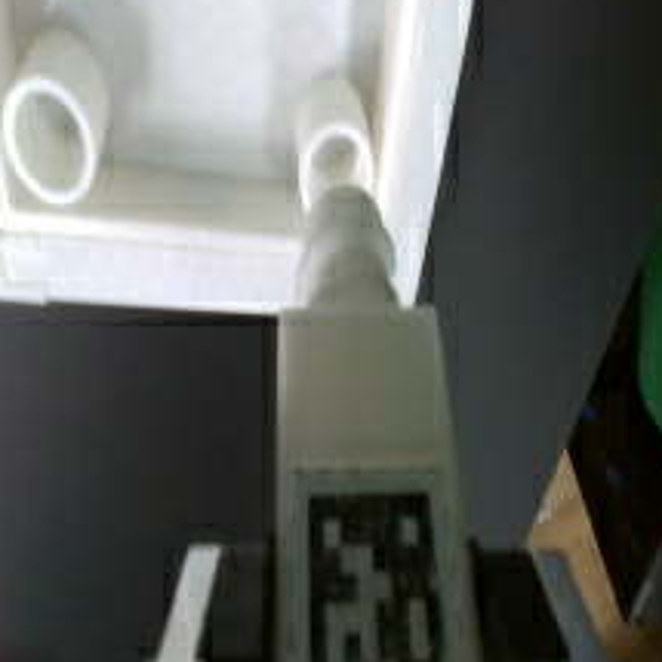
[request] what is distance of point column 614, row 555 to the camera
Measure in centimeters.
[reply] Around 104.5 centimeters
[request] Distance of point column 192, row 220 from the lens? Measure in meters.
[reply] Around 0.216 meters
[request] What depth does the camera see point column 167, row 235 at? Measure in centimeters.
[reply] Around 21.3 centimeters
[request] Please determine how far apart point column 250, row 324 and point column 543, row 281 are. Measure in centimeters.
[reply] Around 17.1 centimeters
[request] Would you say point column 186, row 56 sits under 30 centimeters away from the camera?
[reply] Yep
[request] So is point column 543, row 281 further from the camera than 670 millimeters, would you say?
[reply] Nope
